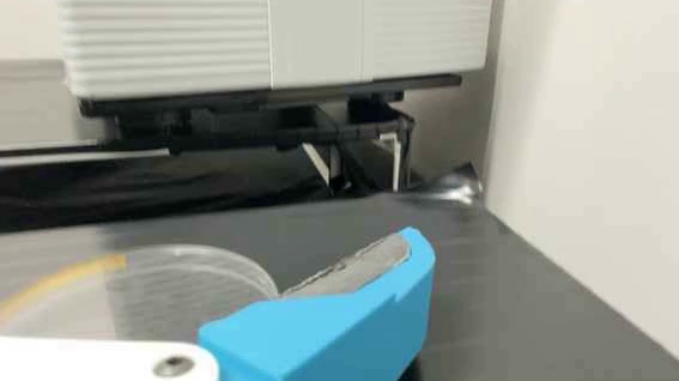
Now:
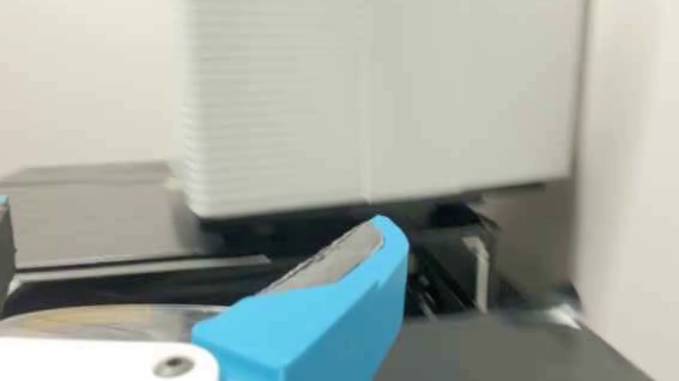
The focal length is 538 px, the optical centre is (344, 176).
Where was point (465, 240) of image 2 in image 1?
[381, 135]
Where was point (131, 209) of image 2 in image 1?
[28, 105]
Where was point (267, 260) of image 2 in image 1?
[169, 154]
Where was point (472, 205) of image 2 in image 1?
[390, 102]
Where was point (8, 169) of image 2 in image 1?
out of view
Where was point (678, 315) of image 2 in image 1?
[574, 201]
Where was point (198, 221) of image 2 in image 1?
[81, 102]
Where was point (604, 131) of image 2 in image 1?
[519, 20]
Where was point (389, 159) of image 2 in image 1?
[296, 43]
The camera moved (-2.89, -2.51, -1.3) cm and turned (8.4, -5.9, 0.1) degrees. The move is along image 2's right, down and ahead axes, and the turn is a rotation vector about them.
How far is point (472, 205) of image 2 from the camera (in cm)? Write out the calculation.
Same point in image 1: (390, 102)
Lens distortion: small
Without the rotation = (390, 102) rotated by (-8.4, 5.9, -0.1) degrees = (446, 181)
Shift in x = 446 - 472 = -26 px
Pixels from centre = 446 - 344 = 102 px
Depth = (focal length * move right - pixels from centre * move ahead) / shift = (538 * (-2.89) - 102 * (-1.3)) / (-26) = (-1554.82 - (-132.6)) / (-26) = -1422.22 / (-26) = 54.7 cm
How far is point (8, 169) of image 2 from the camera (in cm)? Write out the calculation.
Same point in image 1: out of view, so can't triangulate
Depth: about 110.8 cm
